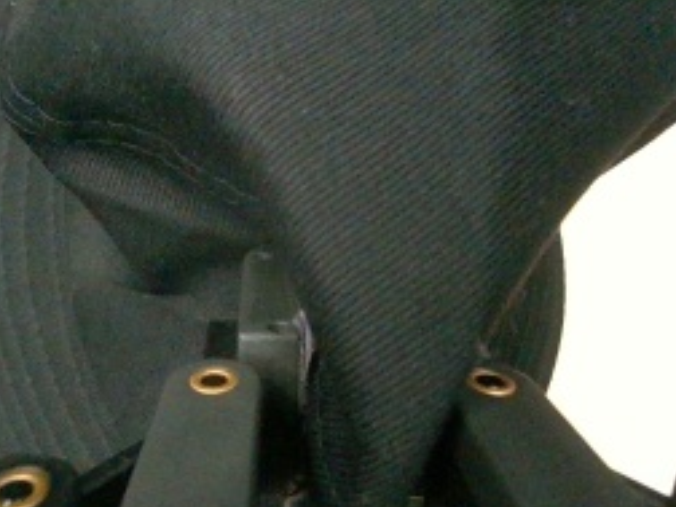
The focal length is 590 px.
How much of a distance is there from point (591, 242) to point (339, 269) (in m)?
0.402

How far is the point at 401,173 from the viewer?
70 mm

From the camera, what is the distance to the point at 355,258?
0.225ft

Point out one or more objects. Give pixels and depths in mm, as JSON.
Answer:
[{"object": "crown fabric", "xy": [390, 387], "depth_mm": 70}]

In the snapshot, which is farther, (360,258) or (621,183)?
(621,183)

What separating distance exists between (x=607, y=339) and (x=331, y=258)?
0.395 m

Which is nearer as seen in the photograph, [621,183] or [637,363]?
[637,363]

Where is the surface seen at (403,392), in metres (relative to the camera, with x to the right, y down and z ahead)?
(0.007, 0.016, 0.070)

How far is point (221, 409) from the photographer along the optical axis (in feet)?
0.225

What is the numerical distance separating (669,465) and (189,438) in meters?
0.425

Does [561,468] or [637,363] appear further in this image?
[637,363]

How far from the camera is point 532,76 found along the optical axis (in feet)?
0.237

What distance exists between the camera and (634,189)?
44.7 cm

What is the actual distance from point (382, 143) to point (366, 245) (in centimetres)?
1.2

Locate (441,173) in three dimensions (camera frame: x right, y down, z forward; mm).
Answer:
(12, -9, 70)

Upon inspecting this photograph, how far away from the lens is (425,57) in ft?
0.233

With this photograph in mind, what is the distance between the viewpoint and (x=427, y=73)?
0.071 m

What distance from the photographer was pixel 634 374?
41.2cm
